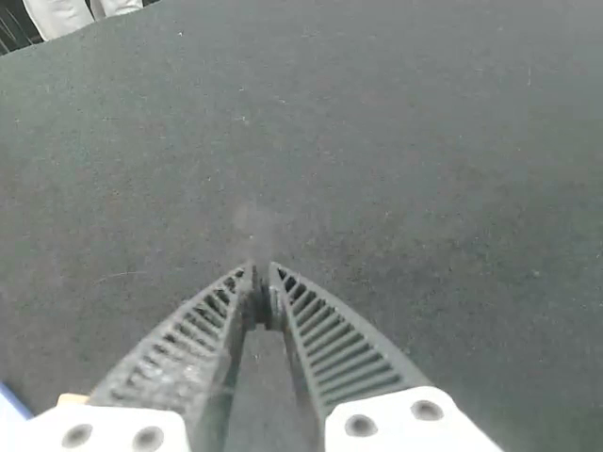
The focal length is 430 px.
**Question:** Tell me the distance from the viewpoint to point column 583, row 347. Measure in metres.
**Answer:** 0.179 m

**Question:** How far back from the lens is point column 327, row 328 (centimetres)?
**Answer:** 10.4 cm

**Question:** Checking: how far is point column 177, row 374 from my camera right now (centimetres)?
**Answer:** 8.7 cm

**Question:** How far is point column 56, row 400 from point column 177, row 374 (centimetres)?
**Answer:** 14.1 cm

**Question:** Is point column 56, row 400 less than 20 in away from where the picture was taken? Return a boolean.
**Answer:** True

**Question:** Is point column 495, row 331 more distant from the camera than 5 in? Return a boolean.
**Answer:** True

